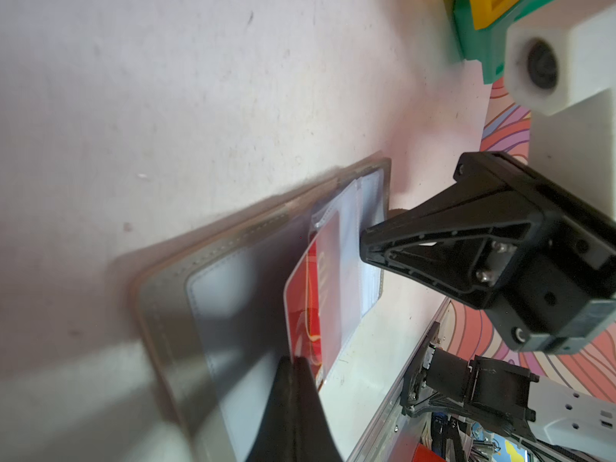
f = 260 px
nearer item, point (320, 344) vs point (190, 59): Point (190, 59).
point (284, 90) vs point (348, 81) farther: Point (348, 81).
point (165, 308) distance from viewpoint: 2.8 inches.
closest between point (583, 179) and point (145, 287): Point (145, 287).
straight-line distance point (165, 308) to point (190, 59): 2.5 inches.
